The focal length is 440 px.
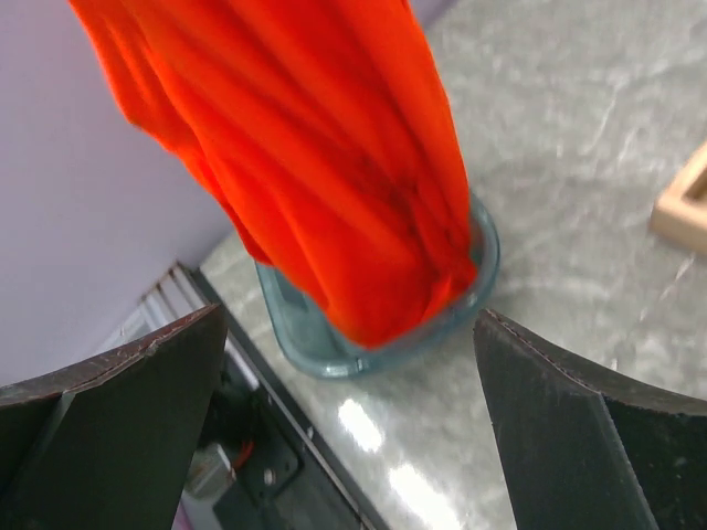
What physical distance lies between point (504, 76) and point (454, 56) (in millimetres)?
98

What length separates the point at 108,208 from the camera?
0.580m

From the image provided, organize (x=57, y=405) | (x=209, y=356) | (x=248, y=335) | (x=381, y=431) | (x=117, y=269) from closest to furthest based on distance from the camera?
1. (x=57, y=405)
2. (x=209, y=356)
3. (x=381, y=431)
4. (x=248, y=335)
5. (x=117, y=269)

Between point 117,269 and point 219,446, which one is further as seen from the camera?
point 117,269

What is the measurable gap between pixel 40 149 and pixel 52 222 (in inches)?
3.84

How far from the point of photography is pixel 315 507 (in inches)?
17.49

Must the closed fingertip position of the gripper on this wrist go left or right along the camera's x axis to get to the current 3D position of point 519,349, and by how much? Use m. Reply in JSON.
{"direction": "right", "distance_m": 0.043}

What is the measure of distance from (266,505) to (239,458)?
2.41 inches

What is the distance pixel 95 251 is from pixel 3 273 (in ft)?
0.341

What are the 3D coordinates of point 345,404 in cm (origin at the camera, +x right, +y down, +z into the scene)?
(-1.9, 15.9, 48.4)

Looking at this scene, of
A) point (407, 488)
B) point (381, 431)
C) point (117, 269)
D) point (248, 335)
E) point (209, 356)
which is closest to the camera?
point (209, 356)

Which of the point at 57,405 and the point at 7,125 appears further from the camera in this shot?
the point at 7,125

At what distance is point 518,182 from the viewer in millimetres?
520

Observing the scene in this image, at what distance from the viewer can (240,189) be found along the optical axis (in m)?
0.296

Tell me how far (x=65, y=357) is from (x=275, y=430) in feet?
1.301

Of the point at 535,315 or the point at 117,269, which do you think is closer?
the point at 535,315

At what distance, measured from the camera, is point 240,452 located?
1.623 feet

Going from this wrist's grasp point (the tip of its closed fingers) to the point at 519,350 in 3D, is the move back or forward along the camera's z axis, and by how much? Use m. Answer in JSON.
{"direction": "back", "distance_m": 0.046}

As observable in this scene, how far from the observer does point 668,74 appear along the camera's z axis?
50.4cm

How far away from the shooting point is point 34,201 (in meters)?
0.518

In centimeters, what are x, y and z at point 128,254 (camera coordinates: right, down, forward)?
(-34.5, -1.2, 63.8)

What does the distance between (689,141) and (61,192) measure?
2.390ft

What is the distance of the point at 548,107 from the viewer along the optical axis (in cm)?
55.1

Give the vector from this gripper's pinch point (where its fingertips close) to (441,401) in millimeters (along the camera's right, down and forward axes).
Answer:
(87, 124, 294)

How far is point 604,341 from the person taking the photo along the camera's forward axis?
0.407m

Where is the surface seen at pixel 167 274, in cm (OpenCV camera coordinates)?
(-31.5, 1.9, 69.8)

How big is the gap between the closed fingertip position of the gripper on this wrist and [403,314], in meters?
0.269
